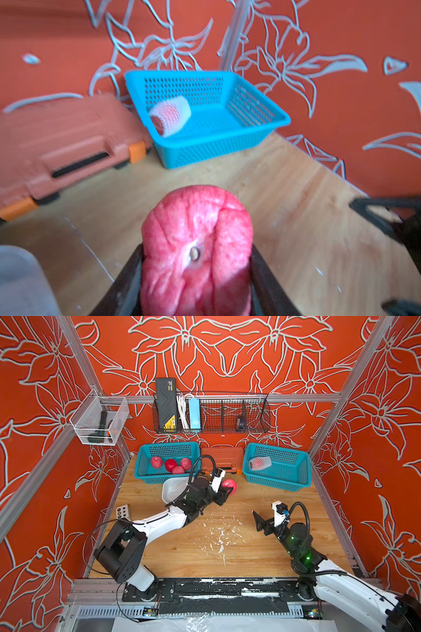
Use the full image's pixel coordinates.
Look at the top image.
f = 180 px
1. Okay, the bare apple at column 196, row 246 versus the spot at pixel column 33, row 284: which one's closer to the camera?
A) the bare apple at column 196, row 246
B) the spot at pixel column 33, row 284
A
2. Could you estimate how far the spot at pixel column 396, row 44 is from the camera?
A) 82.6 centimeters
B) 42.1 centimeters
B
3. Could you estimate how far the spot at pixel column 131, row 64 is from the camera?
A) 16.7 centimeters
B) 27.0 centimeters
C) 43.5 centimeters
C
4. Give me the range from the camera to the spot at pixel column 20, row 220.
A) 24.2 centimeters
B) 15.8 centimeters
A
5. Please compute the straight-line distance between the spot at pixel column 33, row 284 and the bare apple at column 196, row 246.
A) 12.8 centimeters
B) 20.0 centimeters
B
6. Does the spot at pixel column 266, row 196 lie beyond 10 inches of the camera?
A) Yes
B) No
A
